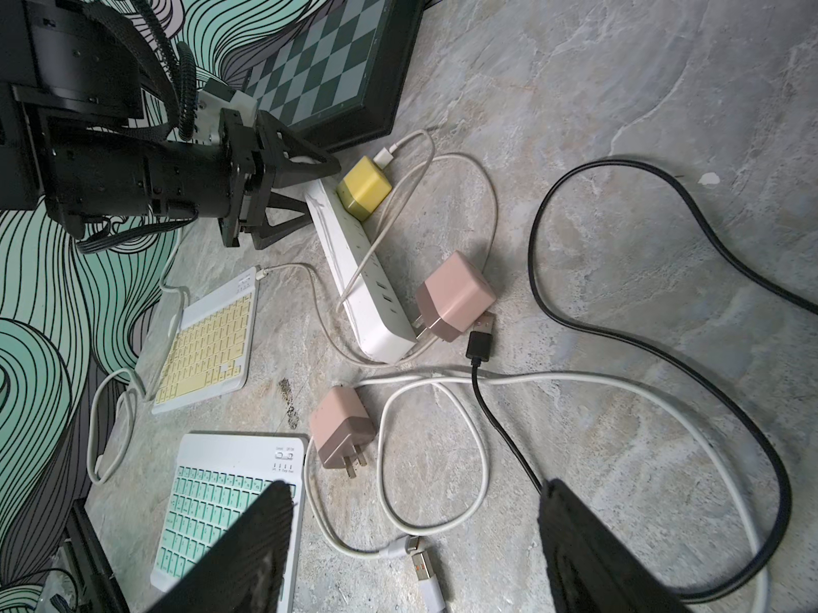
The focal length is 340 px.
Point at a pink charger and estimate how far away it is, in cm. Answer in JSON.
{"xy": [456, 294], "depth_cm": 22.4}
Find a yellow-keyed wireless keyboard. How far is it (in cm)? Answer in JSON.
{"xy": [209, 345], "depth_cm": 46.9}
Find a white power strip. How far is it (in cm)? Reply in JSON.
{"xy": [366, 280], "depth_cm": 26.2}
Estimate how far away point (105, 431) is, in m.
0.645
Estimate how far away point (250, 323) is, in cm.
42.0
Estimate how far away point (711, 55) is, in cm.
19.8
